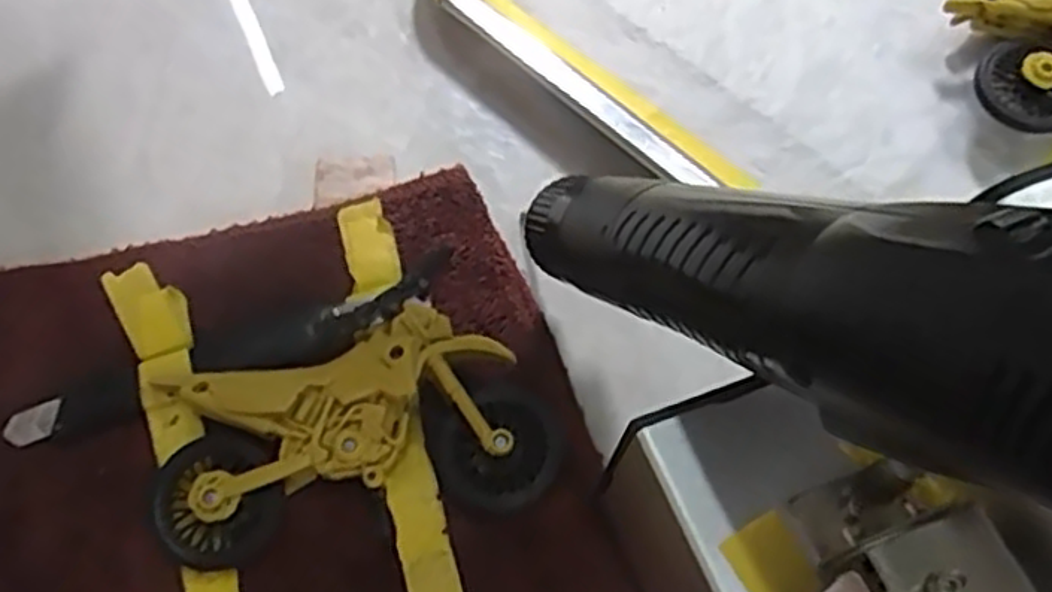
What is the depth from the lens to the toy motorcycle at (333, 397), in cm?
27.1
